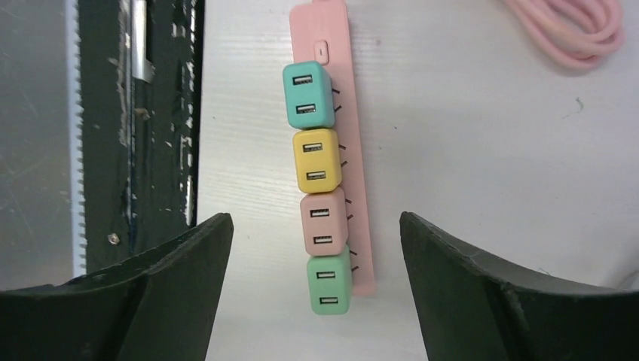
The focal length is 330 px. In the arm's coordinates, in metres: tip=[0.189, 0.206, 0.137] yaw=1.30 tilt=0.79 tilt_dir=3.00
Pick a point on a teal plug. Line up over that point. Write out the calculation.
Teal plug: at (307, 78)
Where the gripper would land: (328, 197)
Error right in the picture: about -0.013 m
Error up in the picture: about 0.074 m
Picture right, in the arm's axes = (cos(yaw), sin(yaw)) = (cos(1.30), sin(1.30)) = (0.267, 0.964)
Picture up, in the arm's axes = (-sin(yaw), cos(yaw)) = (-0.964, 0.267)
Move = error right * picture right + error up * picture up = -0.013 * (0.267, 0.964) + 0.074 * (-0.964, 0.267) = (-0.075, 0.007) m
Target = tip + move = (0.189, 0.206) + (-0.075, 0.007) = (0.114, 0.213) m
Length of the move = sqrt((-0.075)^2 + 0.007^2) = 0.075 m
Lined up before the move (within 0.02 m)? 0.075 >= 0.02, so no
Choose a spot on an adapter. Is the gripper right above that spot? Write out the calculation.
Adapter: at (322, 206)
Where the gripper would land: (328, 197)
Error right in the picture: about -0.003 m
Error up in the picture: about -0.006 m
Picture right, in the arm's axes = (cos(yaw), sin(yaw)) = (cos(1.30), sin(1.30)) = (0.267, 0.964)
Picture up, in the arm's axes = (-sin(yaw), cos(yaw)) = (-0.964, 0.267)
Move = error right * picture right + error up * picture up = -0.003 * (0.267, 0.964) + (-0.006) * (-0.964, 0.267) = (0.005, -0.004) m
Target = tip + move = (0.189, 0.206) + (0.005, -0.004) = (0.194, 0.202) m
Length of the move = sqrt(0.005^2 + (-0.004)^2) = 0.006 m
Lined up (within 0.02 m)? 0.006 < 0.02, so yes
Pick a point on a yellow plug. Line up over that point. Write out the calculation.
Yellow plug: at (316, 144)
Where the gripper would land: (328, 197)
Error right in the picture: about -0.008 m
Error up in the picture: about 0.033 m
Picture right, in the arm's axes = (cos(yaw), sin(yaw)) = (cos(1.30), sin(1.30)) = (0.267, 0.964)
Picture up, in the arm's axes = (-sin(yaw), cos(yaw)) = (-0.964, 0.267)
Move = error right * picture right + error up * picture up = -0.008 * (0.267, 0.964) + 0.033 * (-0.964, 0.267) = (-0.034, 0.001) m
Target = tip + move = (0.189, 0.206) + (-0.034, 0.001) = (0.155, 0.207) m
Length of the move = sqrt((-0.034)^2 + 0.001^2) = 0.034 m
Lined up before the move (within 0.02 m)? 0.034 >= 0.02, so no
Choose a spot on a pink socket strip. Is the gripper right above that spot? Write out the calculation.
Pink socket strip: at (320, 37)
Where the gripper would land: (328, 197)
Error right in the picture: about -0.010 m
Error up in the picture: about 0.112 m
Picture right, in the arm's axes = (cos(yaw), sin(yaw)) = (cos(1.30), sin(1.30)) = (0.267, 0.964)
Picture up, in the arm's axes = (-sin(yaw), cos(yaw)) = (-0.964, 0.267)
Move = error right * picture right + error up * picture up = -0.010 * (0.267, 0.964) + 0.112 * (-0.964, 0.267) = (-0.111, 0.020) m
Target = tip + move = (0.189, 0.206) + (-0.111, 0.020) = (0.078, 0.226) m
Length of the move = sqrt((-0.111)^2 + 0.020^2) = 0.113 m
Lined up (within 0.02 m)? 0.113 >= 0.02, so no
